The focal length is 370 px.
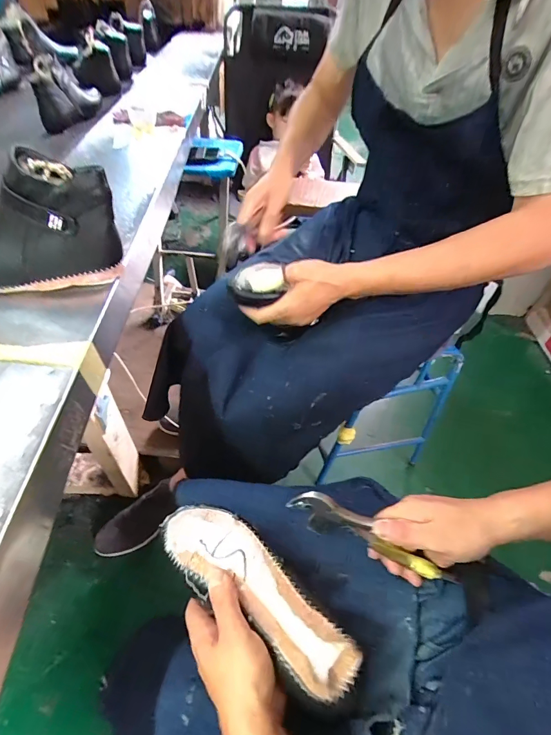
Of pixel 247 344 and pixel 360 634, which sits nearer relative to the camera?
pixel 360 634

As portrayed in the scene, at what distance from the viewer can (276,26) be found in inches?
55.99

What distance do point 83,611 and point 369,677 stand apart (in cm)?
70.8

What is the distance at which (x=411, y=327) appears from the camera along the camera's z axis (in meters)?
0.63

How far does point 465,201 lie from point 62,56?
5.080ft

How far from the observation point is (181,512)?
1.315 feet

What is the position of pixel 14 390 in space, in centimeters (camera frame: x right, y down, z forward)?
(-27.5, 2.5, 36.6)

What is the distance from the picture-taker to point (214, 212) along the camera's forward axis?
197.2 centimetres

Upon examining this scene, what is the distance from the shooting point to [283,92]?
1558 millimetres

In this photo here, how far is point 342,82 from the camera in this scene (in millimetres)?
675

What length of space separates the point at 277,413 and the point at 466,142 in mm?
455

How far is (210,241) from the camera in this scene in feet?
5.46

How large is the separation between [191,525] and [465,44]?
25.88 inches

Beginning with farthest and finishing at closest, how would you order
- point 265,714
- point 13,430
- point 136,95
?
point 136,95, point 13,430, point 265,714

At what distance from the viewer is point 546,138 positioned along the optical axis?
1.490ft

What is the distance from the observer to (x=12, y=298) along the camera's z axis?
45.9 cm

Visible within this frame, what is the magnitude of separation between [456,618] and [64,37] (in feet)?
8.27

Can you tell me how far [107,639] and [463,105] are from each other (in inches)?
45.27

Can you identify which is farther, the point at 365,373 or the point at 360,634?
the point at 365,373

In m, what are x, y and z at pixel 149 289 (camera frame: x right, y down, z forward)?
(-0.471, -0.281, 1.356)

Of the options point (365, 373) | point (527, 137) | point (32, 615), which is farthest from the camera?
point (32, 615)

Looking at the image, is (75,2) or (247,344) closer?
(247,344)

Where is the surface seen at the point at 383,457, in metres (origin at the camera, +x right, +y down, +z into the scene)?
(0.308, 0.268, 1.072)
